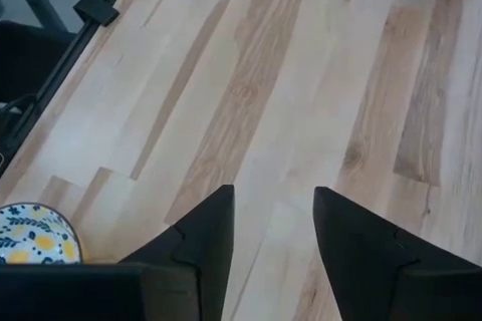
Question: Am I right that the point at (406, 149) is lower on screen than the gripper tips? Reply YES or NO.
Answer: NO

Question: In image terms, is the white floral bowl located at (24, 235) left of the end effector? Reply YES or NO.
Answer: YES

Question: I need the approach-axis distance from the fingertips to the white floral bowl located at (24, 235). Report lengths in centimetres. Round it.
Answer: 14

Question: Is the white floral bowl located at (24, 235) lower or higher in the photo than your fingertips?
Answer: lower

